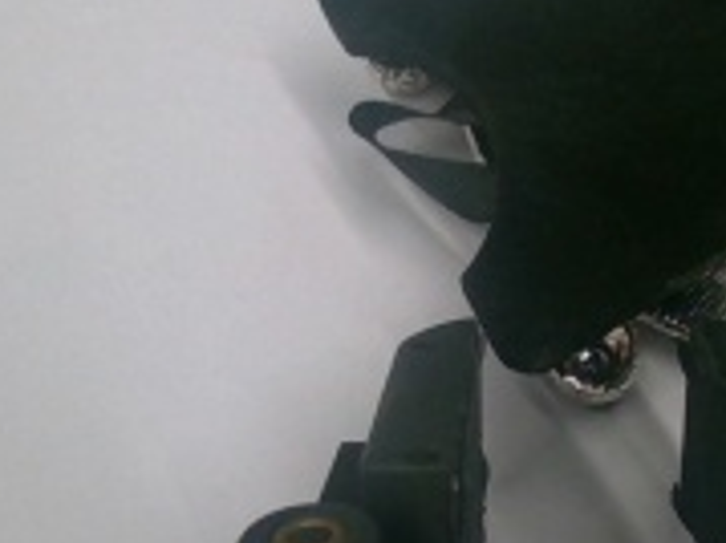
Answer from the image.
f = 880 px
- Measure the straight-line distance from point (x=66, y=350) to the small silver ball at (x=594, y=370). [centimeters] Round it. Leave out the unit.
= 7
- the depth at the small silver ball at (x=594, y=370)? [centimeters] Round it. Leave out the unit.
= 11
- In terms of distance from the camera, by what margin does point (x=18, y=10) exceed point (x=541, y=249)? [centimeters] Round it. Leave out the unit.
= 6
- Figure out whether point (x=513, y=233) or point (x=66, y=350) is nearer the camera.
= point (x=513, y=233)
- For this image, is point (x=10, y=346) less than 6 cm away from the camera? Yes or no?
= No.
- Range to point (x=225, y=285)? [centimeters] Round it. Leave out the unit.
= 13
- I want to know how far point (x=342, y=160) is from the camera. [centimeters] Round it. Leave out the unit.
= 14
